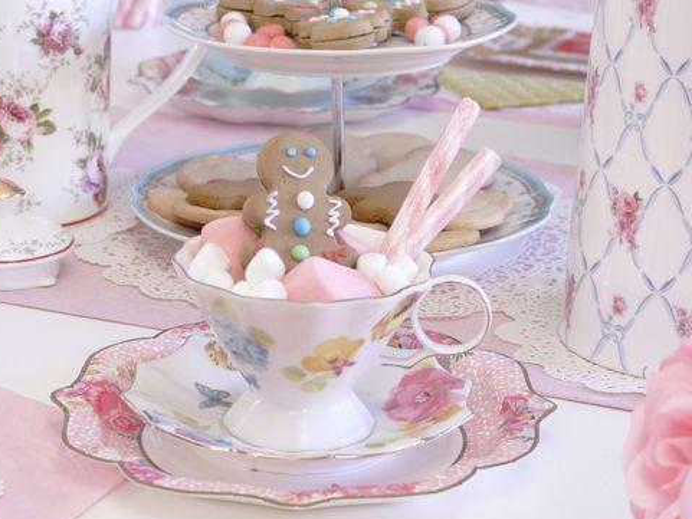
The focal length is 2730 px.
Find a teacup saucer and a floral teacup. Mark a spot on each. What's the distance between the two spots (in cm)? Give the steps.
Teacup saucer: at (216, 387), depth ≈ 121.6 cm
Floral teacup: at (314, 357), depth ≈ 114.3 cm
Offset in the image plane ≈ 4.4 cm
Depth offset = 121.6 − 114.3 = 7.3 cm
Straight-line distance = √(offset in the image plane² + depth offset²) = √(4.4² + 7.3²) = 8.5 cm
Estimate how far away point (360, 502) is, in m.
1.11
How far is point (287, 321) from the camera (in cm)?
113.2
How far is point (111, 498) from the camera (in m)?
1.15
